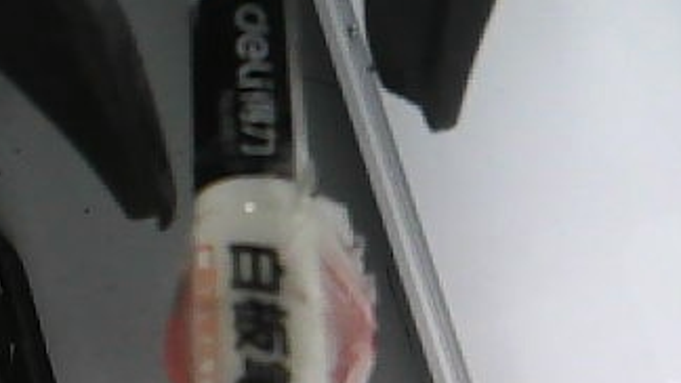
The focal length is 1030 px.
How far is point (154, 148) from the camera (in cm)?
13.9
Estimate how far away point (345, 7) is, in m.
0.434
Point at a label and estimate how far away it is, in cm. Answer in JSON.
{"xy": [242, 99], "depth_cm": 13.2}
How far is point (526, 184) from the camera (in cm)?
37.9
